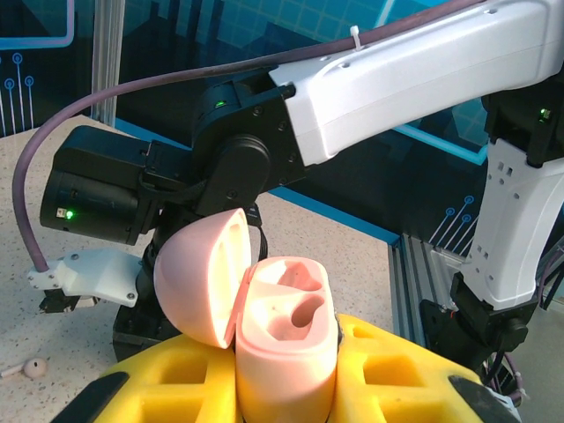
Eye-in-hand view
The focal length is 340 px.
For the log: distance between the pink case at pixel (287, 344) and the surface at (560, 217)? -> 74.0 cm
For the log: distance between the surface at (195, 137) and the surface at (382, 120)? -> 11.9 cm
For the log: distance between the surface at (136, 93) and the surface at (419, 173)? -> 63.6 cm
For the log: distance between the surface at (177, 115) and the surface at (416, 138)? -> 50.8 cm
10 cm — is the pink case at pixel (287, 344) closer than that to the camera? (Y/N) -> Y
